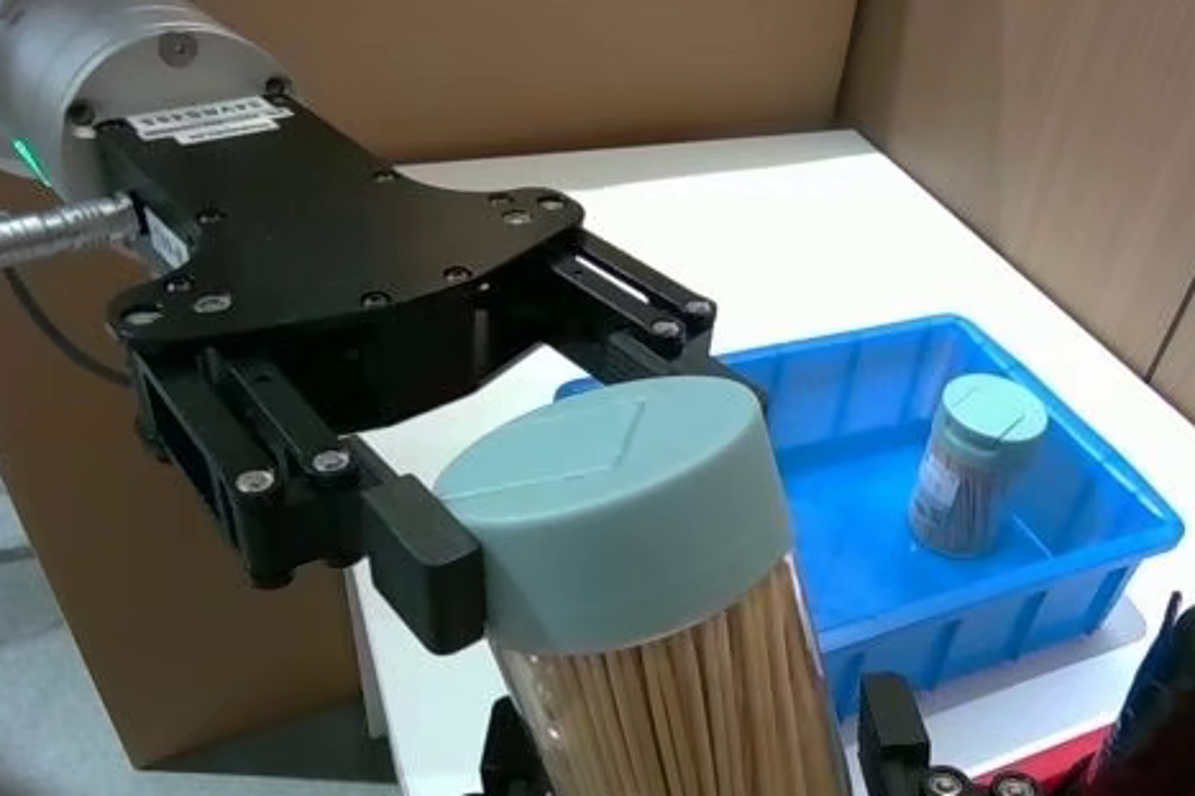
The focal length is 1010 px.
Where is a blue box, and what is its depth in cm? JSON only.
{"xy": [909, 610], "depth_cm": 38.9}
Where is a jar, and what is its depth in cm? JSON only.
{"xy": [625, 513], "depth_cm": 13.1}
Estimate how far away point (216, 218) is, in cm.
18.7
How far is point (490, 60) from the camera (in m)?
0.74
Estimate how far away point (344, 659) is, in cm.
105.2
